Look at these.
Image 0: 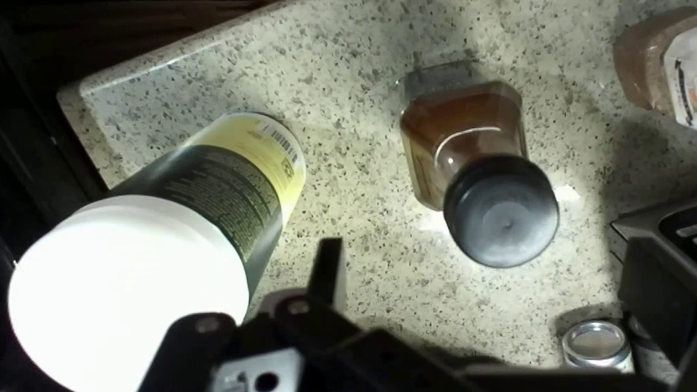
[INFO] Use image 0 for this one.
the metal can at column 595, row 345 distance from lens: 40.5 cm
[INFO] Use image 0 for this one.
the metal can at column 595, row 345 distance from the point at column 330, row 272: 35.7 cm
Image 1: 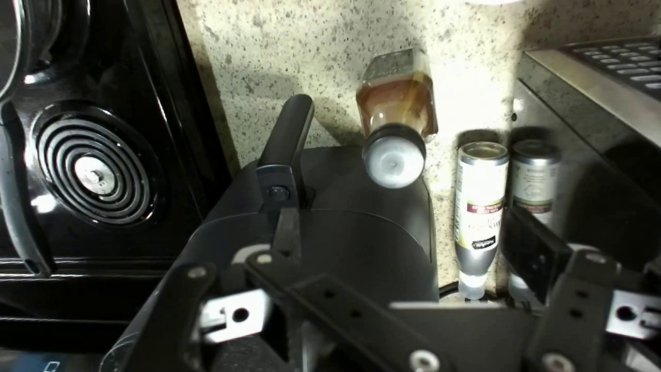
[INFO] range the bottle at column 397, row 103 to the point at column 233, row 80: 24.9 cm
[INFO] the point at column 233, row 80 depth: 45.3 cm
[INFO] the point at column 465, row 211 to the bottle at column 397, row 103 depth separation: 16.5 cm
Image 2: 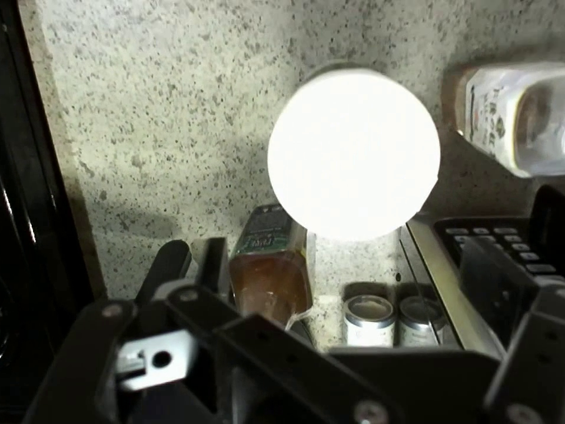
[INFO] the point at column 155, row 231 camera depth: 47.4 cm
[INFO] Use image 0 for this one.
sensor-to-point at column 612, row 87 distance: 36.5 cm
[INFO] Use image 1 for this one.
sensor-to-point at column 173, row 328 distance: 8.6 cm
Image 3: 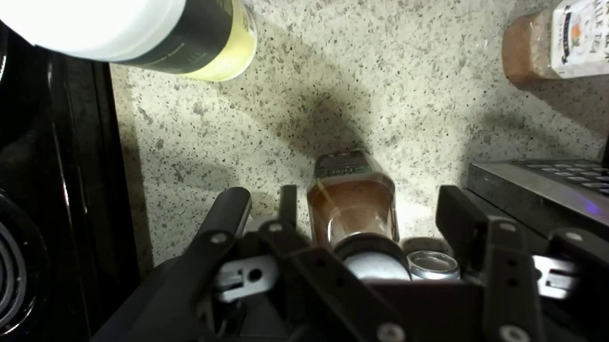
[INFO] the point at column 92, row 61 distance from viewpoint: 33.4 cm
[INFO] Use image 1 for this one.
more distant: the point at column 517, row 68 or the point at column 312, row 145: The point at column 312, row 145
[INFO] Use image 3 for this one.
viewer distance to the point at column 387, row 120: 35.6 cm
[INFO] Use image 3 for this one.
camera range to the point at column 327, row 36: 34.2 cm
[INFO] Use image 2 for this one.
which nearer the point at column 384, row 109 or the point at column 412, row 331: The point at column 384, row 109
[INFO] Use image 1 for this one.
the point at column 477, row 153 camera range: 41.8 cm
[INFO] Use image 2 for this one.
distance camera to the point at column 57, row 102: 43.1 cm
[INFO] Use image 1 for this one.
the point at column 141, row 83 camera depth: 41.2 cm
